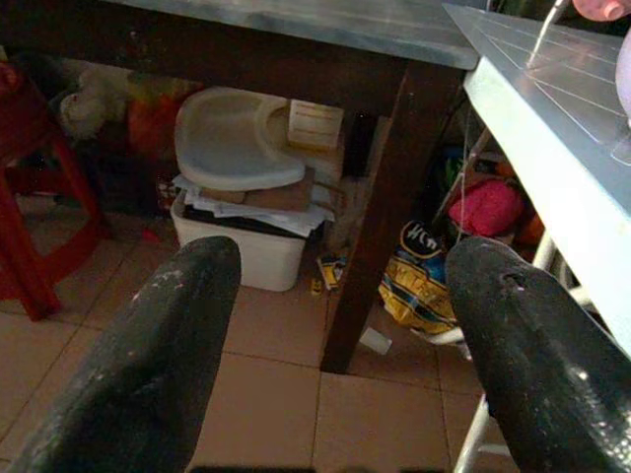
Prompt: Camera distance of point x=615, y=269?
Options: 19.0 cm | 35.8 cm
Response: 19.0 cm

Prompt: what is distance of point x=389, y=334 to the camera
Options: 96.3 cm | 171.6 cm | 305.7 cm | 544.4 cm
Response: 96.3 cm

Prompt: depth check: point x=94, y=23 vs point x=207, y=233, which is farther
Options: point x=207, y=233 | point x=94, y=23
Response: point x=207, y=233

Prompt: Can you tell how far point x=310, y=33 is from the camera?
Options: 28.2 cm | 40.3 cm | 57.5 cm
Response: 40.3 cm

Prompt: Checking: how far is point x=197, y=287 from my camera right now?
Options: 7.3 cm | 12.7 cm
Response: 7.3 cm

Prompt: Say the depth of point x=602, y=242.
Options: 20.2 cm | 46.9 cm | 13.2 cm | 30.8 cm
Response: 20.2 cm

